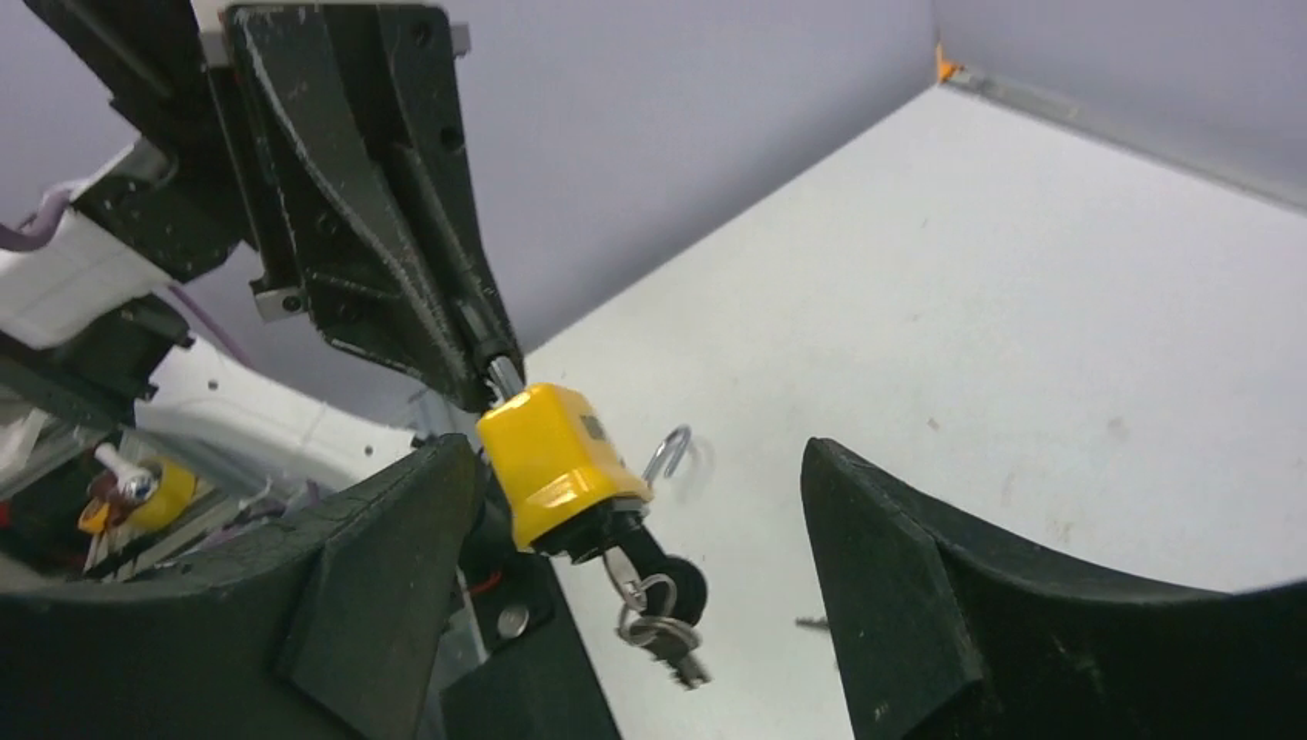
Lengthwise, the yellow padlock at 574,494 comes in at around 42 millimeters.
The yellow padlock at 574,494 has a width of 29 millimeters.
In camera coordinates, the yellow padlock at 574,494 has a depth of 151 millimeters.
